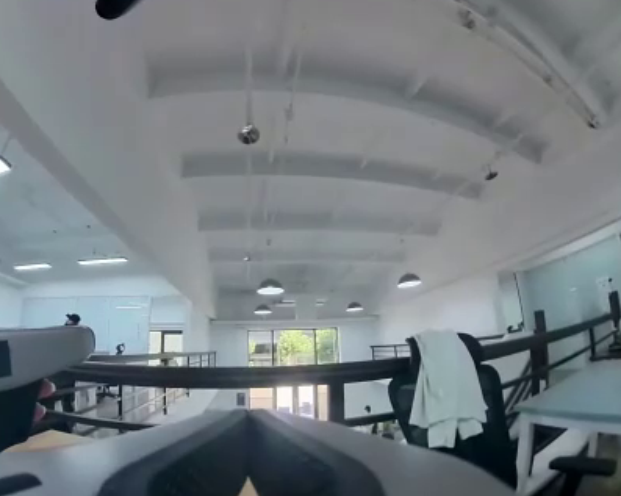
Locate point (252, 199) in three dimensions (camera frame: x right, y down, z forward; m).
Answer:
(-0.998, -0.885, 4.149)

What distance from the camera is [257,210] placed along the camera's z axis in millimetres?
4480

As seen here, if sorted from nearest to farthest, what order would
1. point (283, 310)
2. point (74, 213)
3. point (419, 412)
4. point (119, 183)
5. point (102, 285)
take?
point (419, 412)
point (119, 183)
point (74, 213)
point (102, 285)
point (283, 310)

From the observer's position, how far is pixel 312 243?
5.598 meters

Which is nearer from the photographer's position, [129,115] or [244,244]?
[129,115]

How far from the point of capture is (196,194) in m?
3.735

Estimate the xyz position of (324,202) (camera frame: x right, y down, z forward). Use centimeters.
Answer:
(27.1, -84.6, 454.7)

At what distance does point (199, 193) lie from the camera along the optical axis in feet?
12.248

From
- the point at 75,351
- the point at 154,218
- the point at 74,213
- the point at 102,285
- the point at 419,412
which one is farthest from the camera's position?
the point at 102,285

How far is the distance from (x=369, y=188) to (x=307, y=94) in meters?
2.279

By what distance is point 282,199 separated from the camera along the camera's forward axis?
4.309m

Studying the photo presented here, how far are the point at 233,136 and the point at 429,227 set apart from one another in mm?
4520

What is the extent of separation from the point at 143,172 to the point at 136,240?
2.402 feet

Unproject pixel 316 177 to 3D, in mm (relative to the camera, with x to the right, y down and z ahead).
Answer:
(111, -1059, 3637)

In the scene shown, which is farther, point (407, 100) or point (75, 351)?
point (407, 100)

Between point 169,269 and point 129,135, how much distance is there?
185.0 centimetres

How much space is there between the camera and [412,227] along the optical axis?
533.4 cm

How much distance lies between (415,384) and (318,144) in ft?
10.427

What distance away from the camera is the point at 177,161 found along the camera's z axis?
2.997 meters

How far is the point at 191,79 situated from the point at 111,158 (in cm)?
115.4

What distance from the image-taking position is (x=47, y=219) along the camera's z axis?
301.0 cm

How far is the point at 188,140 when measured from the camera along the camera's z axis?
2.762 m

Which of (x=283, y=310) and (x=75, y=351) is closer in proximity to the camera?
(x=75, y=351)
